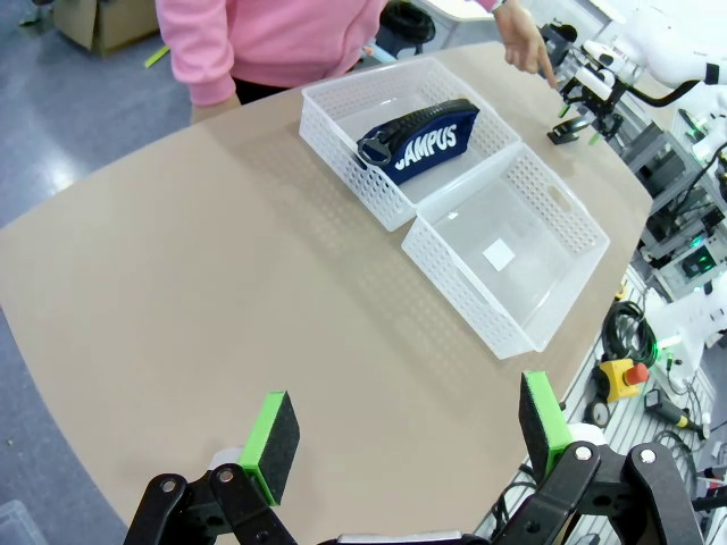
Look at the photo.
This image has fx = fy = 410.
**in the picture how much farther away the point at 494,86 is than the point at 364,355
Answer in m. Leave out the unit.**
0.371

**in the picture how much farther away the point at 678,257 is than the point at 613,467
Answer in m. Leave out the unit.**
1.931

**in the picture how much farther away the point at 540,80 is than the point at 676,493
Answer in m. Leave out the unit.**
0.862

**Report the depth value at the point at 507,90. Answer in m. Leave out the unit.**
0.823

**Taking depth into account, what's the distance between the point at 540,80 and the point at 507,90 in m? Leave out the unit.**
0.199

